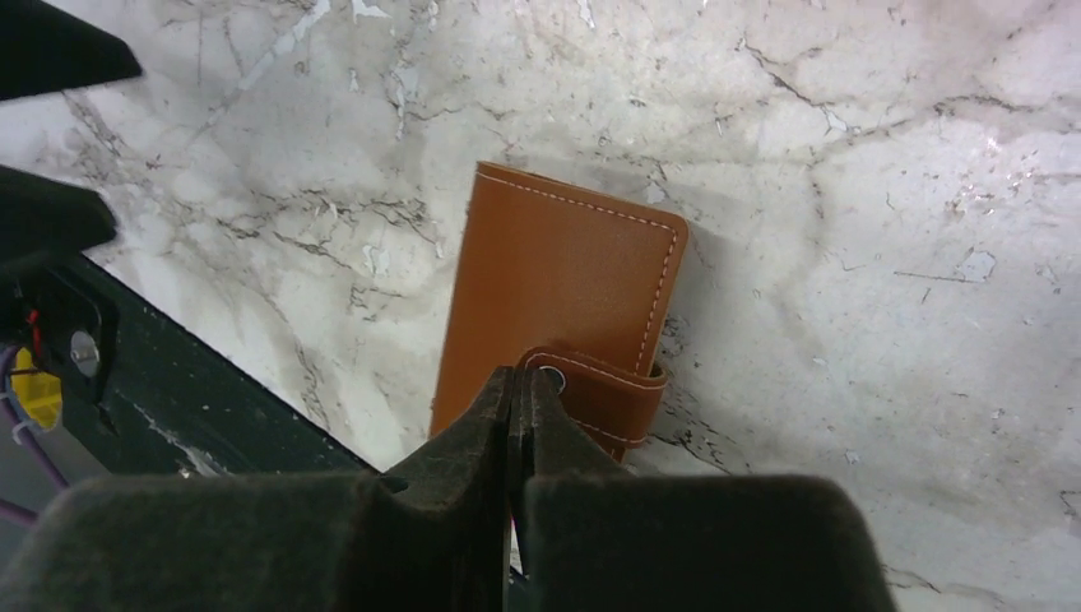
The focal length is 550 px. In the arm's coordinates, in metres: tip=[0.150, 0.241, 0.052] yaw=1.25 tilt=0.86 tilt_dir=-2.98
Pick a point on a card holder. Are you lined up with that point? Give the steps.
Card holder: pixel (573, 254)
Where the gripper would land if lowered straight down: (581, 349)
Gap right in the image ≈ 0.006 m
Gap up in the image ≈ 0.033 m
Image right, in the arm's axes = (cos(yaw), sin(yaw)) = (cos(1.25), sin(1.25)) = (0.315, 0.949)
Image up, in the arm's axes = (-sin(yaw), cos(yaw)) = (-0.949, 0.315)
Move = gap right × image right + gap up × image up = 0.006 × (0.315, 0.949) + 0.033 × (-0.949, 0.315) = (-0.029, 0.016) m
Target = tip + move = (0.150, 0.241) + (-0.029, 0.016) = (0.121, 0.257) m
Length of the move = √((-0.029)² + 0.016²) = 0.033 m
Lined up (within 0.02 m)? 0.033 ≥ 0.02, so no
